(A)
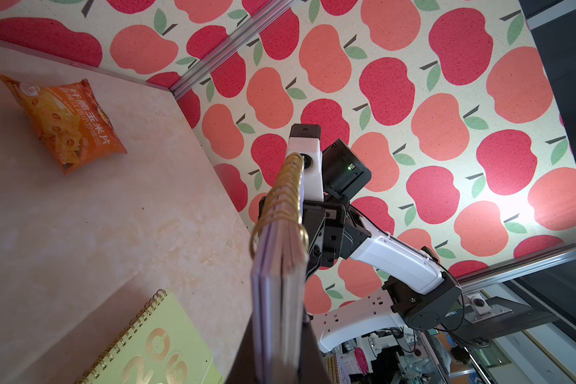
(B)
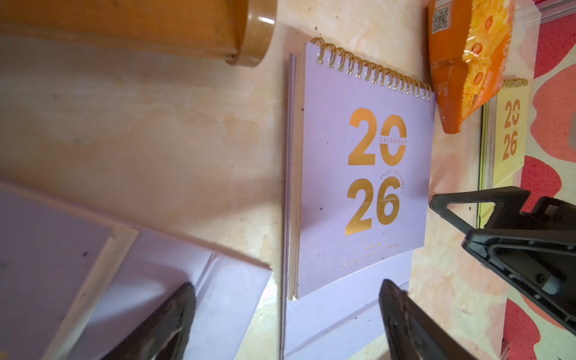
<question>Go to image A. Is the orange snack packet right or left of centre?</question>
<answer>Left.</answer>
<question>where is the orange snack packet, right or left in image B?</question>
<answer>Right.</answer>
